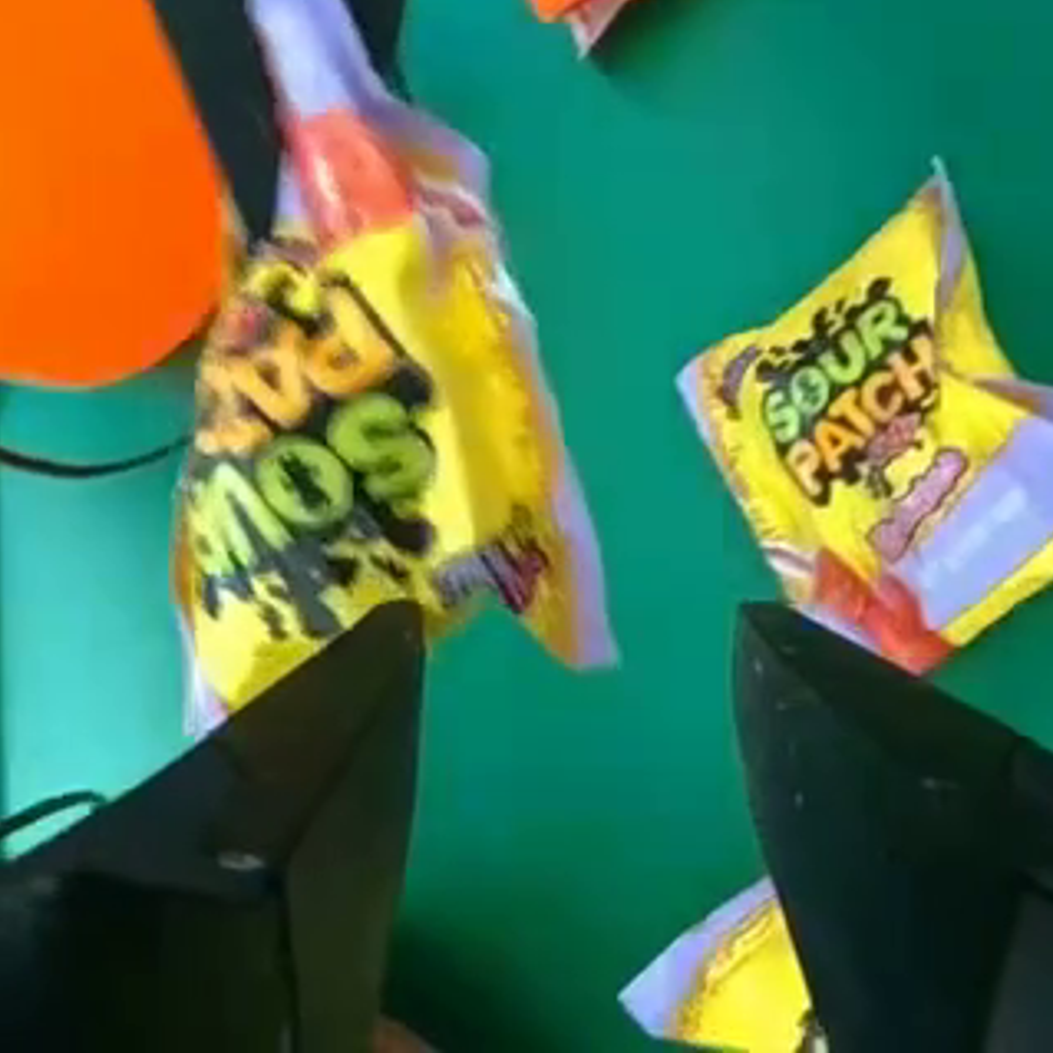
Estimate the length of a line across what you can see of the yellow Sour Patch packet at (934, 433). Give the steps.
Real size ≈ 6.6 cm
Opposite edges: (820, 287), (1049, 581)
Size in pixels = √((1049 - 820)² + (581 - 287)²) = 373 px
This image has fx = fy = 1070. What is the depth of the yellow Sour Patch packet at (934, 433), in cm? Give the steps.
Distance from the camera = focal length × real size / size in pixels = 1070 × 6.6 / 373 = 18.9 cm
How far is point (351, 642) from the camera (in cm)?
9.3
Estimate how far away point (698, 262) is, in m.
0.245
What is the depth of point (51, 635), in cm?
38.4
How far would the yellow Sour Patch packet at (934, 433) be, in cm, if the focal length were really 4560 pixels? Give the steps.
Distance from the camera = focal length × real size / size in pixels = 4560 × 6.6 / 373 = 80.7 cm
